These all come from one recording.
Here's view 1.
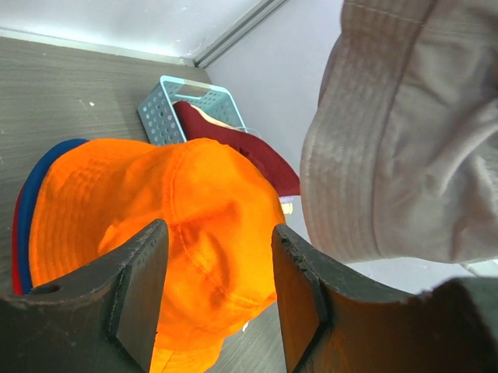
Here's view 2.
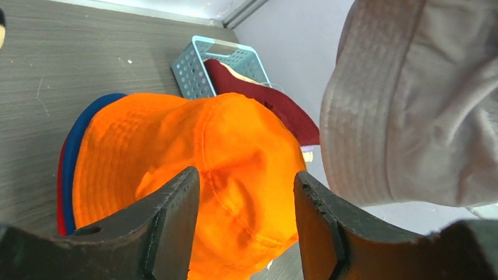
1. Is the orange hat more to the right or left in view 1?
left
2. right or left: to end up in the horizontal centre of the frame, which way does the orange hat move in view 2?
right
